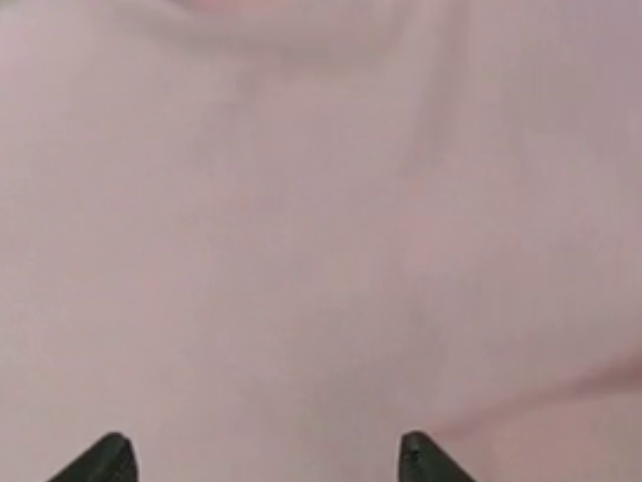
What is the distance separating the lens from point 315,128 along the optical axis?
0.266 m

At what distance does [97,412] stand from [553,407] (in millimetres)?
144

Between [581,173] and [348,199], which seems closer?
[581,173]

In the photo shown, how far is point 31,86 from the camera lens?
297 mm

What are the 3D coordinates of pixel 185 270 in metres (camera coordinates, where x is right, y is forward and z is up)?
(-0.041, 0.281, -0.009)

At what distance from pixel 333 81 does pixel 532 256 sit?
0.073m

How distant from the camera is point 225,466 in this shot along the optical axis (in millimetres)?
282

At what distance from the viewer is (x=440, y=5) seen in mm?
252

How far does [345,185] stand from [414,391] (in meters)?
0.061

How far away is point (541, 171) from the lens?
245 millimetres

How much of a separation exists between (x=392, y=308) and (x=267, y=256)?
0.040 m

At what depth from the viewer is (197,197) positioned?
27.9 centimetres

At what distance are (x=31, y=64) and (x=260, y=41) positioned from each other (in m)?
0.079

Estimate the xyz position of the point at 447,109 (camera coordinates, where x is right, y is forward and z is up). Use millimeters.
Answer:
(34, 253, 34)

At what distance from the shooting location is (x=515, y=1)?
9.68 inches

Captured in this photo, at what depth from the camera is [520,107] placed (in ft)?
0.809

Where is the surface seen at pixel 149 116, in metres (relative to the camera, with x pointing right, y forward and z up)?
(-0.052, 0.283, 0.037)

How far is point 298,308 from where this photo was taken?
27.0 centimetres

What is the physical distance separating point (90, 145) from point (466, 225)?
0.119 metres
